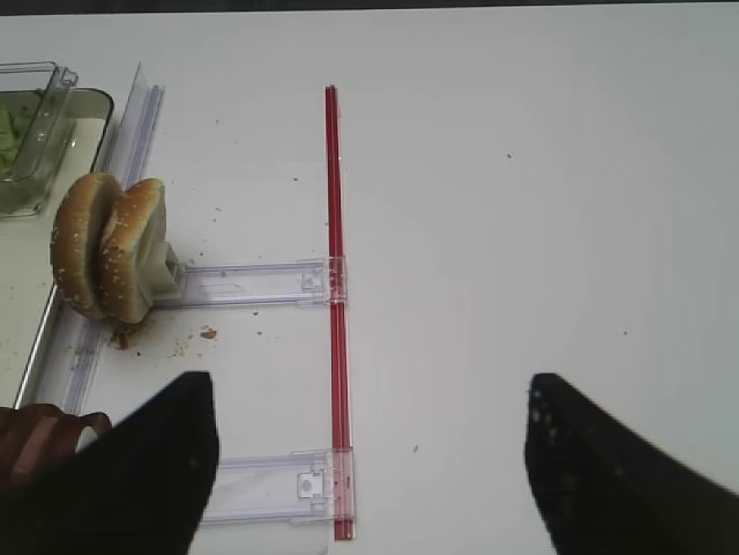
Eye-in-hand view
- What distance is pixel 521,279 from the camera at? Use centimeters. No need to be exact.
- about 41 centimeters
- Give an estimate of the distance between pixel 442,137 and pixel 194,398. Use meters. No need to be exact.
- about 0.43 meters
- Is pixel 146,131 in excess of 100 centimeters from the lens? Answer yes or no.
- no
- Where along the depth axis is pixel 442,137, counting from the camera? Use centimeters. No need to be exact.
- about 51 centimeters
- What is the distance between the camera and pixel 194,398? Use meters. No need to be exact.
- about 0.10 meters
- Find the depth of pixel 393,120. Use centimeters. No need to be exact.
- about 52 centimeters
